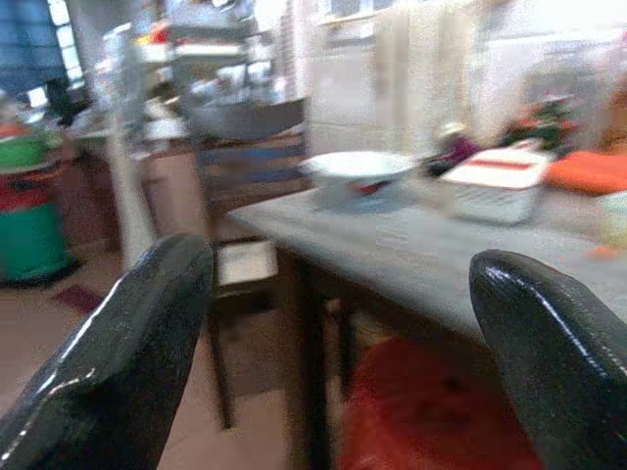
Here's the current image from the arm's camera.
range to the spot at column 137, row 62: 41.3 in.
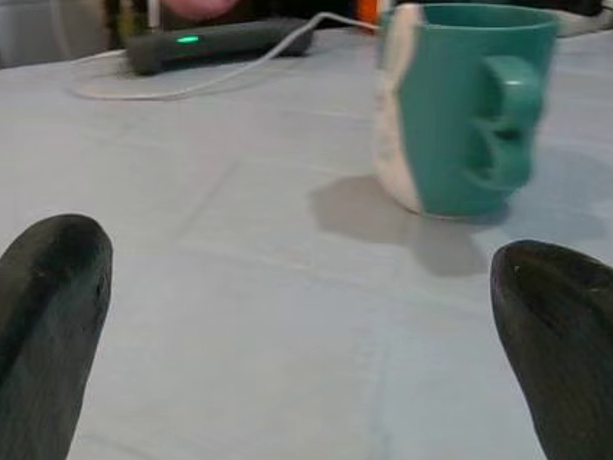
range to the spot at column 409, row 277: 9.8 in.
